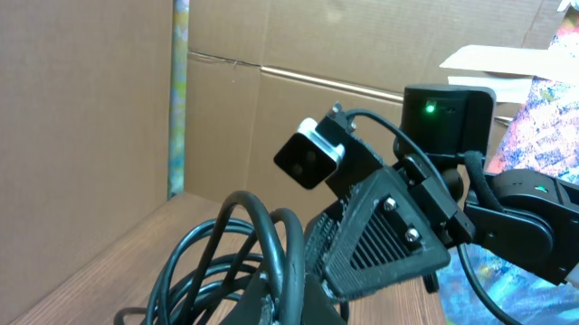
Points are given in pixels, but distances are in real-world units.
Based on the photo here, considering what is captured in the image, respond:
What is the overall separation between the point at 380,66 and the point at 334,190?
1.758 ft

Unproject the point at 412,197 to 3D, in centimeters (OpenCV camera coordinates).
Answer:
(7.6, 2.1, 18.1)

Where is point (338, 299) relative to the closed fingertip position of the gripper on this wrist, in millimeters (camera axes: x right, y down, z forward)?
(23, 28, 37)

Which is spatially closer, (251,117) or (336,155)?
(336,155)

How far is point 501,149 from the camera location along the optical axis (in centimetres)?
68.8

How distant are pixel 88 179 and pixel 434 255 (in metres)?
0.653

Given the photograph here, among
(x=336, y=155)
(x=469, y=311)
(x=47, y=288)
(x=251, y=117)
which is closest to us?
(x=336, y=155)

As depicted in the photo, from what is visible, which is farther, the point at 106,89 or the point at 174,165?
the point at 174,165

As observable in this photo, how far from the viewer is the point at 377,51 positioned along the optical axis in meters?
0.670

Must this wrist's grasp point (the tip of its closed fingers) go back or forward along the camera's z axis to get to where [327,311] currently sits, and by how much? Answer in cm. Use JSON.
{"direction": "back", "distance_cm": 3.6}

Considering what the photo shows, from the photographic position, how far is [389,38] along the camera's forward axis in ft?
2.150

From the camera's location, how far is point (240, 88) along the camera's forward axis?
0.787 m

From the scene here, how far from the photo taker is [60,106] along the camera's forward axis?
49.5cm

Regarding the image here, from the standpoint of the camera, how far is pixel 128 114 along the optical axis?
0.656 meters

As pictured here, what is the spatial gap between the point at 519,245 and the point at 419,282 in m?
0.650

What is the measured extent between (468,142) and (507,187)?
4.2 cm

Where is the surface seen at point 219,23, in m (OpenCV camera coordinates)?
(-0.180, -0.353, 0.742)

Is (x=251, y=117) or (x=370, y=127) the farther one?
(x=251, y=117)

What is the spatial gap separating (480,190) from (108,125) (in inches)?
25.91

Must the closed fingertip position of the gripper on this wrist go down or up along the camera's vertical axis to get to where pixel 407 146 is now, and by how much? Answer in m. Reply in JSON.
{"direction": "up", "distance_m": 0.047}

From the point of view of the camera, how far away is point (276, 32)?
71.2 centimetres

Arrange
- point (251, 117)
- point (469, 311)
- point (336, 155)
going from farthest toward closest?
point (469, 311), point (251, 117), point (336, 155)

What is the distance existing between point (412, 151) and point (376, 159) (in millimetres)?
33

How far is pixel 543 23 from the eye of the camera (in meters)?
0.579

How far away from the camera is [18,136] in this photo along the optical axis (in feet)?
1.456

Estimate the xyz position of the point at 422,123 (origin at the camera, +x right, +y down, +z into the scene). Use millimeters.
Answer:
(104, -31, 229)

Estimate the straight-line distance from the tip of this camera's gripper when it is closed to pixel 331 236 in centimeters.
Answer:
11.5
